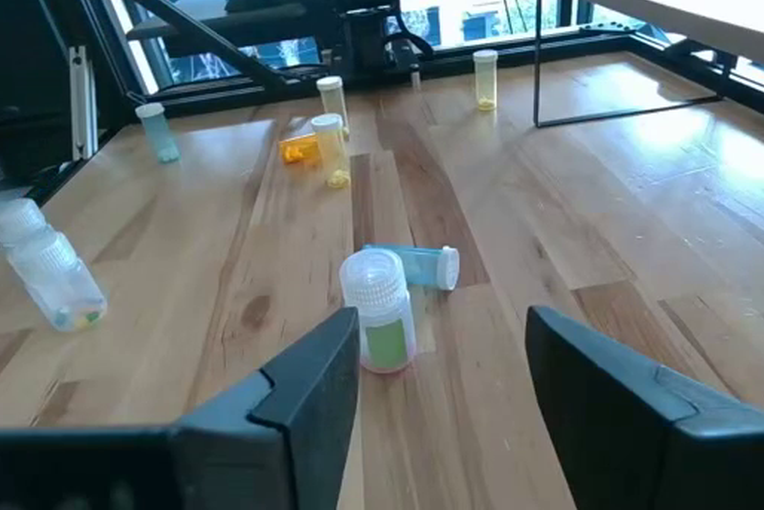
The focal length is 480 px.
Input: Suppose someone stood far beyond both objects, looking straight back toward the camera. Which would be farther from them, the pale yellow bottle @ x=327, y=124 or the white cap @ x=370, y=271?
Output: the white cap
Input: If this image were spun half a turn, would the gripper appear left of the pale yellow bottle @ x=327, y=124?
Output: yes
